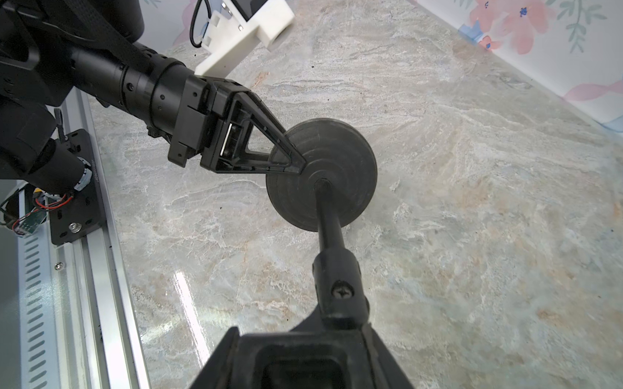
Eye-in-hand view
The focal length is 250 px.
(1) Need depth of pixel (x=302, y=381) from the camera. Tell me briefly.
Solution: Looks like 7.6 centimetres.
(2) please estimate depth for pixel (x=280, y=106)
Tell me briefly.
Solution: 45.1 centimetres.
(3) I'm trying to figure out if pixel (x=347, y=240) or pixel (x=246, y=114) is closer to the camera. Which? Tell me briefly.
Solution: It looks like pixel (x=246, y=114) is nearer.
